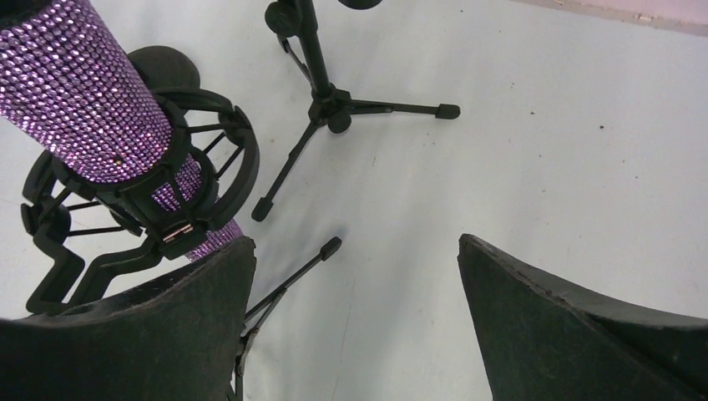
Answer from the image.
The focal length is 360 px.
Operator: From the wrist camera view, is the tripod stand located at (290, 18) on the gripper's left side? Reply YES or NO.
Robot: YES.
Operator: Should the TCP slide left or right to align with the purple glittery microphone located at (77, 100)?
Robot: I'd say left.
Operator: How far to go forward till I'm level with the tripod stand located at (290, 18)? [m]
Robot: Looks like 0.144 m.
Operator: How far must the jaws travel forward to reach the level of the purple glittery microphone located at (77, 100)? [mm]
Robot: Estimated 15 mm.
